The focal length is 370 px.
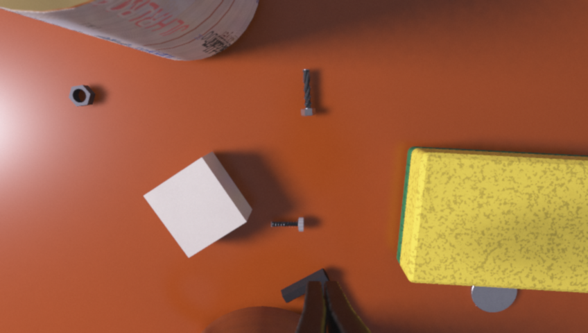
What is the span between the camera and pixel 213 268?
202 mm

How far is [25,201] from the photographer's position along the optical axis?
19.8cm

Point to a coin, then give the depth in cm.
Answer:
(492,297), 19.8 cm

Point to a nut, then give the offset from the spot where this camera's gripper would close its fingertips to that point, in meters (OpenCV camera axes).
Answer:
[75, 95], offset (-0.118, -0.078, 0.063)

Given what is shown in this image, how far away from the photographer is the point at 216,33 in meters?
0.147

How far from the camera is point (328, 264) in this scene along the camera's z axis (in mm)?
200

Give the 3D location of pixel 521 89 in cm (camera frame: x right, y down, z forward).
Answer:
(11.1, -3.7, 18.1)

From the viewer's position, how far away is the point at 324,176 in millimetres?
191

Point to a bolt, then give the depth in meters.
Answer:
(289, 224), 0.192 meters

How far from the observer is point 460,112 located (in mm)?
184

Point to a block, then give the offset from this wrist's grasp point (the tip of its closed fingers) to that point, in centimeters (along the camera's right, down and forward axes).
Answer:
(200, 205), offset (-5.4, -2.5, 5.3)

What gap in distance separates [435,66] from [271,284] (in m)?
0.141

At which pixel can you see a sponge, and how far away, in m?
(495, 219), 0.167 m

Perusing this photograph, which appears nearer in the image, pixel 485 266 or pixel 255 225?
pixel 485 266

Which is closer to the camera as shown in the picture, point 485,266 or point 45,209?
point 485,266

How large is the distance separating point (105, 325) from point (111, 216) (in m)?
0.065

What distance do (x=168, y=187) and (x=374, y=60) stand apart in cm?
11.6

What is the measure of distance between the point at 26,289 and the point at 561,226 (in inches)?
10.89

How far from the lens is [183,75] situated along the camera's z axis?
0.604 feet

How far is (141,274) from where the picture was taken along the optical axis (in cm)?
20.4

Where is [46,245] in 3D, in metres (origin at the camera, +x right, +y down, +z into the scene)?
(-0.135, 0.043, 0.202)
